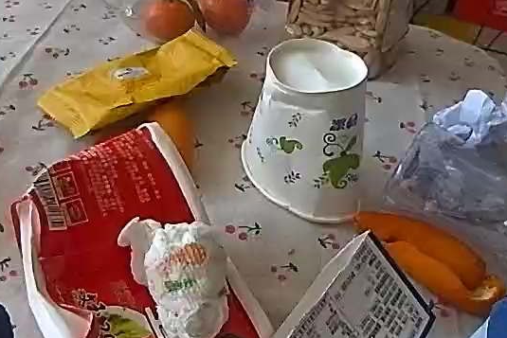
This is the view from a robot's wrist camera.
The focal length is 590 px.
What is the depth of the yellow packet relative to the red noodle bag at <130, 282>, as seen from the camera: closer or farther?
Answer:
farther
In camera-relative terms, what left/right, up/down and forward/back movement carries the red noodle bag at <130, 282> to the position of the paper cup at <310, 140>? (in inches)
Answer:
right: 3.2; up: 2.3; forward: 2.3
Is the paper cup to the left or right of the paper ball in the image?
Answer:
left
which direction does the yellow packet need to be dragged to reach the paper cup, right or left?
Answer:
right
